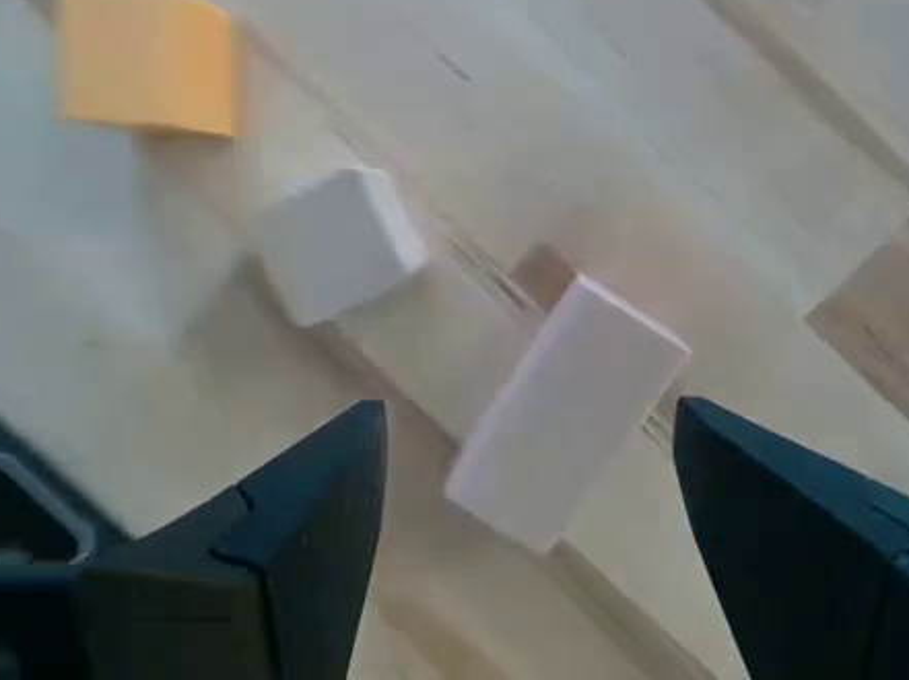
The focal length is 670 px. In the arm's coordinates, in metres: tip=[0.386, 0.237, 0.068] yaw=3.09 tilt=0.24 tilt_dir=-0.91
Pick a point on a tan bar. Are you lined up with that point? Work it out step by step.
Tan bar: at (565, 413)
Where the gripper would land: (554, 348)
Gap right in the picture ≈ 0.004 m
Gap up in the picture ≈ -0.016 m
Picture right, in the arm's axes = (cos(yaw), sin(yaw)) = (cos(3.09), sin(3.09)) = (-0.999, 0.052)
Picture up, in the arm's axes = (-sin(yaw), cos(yaw)) = (-0.052, -0.999)
Move = gap right · picture right + gap up · picture up = 0.004 · (-0.999, 0.052) + (-0.016) · (-0.052, -0.999) = (-0.003, 0.016) m
New position = tip + move = (0.386, 0.237) + (-0.003, 0.016) = (0.383, 0.253) m
Distance to move = √((-0.003)² + 0.016²) = 0.016 m
Lined up (within 0.02 m)? 0.016 < 0.02, so yes
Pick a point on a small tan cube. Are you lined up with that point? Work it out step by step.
Small tan cube: at (145, 58)
Where the gripper would land: (554, 348)
Gap right in the picture ≈ -0.093 m
Gap up in the picture ≈ 0.067 m
Picture right, in the arm's axes = (cos(yaw), sin(yaw)) = (cos(3.09), sin(3.09)) = (-0.999, 0.052)
Picture up, in the arm's axes = (-sin(yaw), cos(yaw)) = (-0.052, -0.999)
Move = gap right · picture right + gap up · picture up = -0.093 · (-0.999, 0.052) + 0.067 · (-0.052, -0.999) = (0.089, -0.072) m
New position = tip + move = (0.386, 0.237) + (0.089, -0.072) = (0.475, 0.165) m
Distance to move = √(0.089² + (-0.072)²) = 0.114 m
Lined up (within 0.02 m)? 0.114 ≥ 0.02, so no
